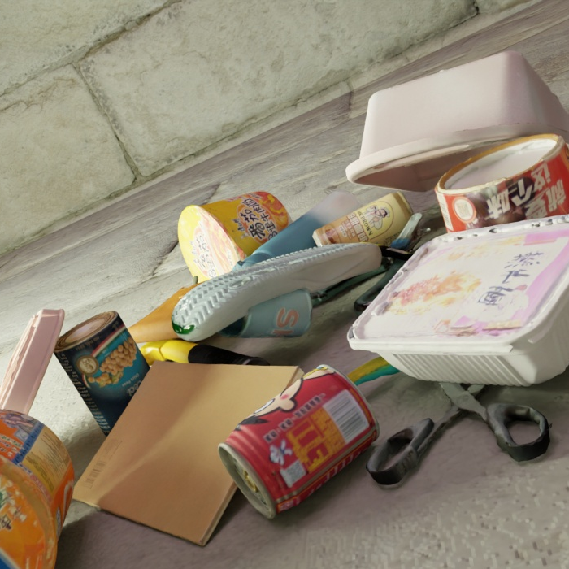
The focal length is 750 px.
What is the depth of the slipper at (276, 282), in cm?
74.1
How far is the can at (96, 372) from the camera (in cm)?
75.4
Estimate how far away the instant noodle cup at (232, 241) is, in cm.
99.0
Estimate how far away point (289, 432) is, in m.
0.474
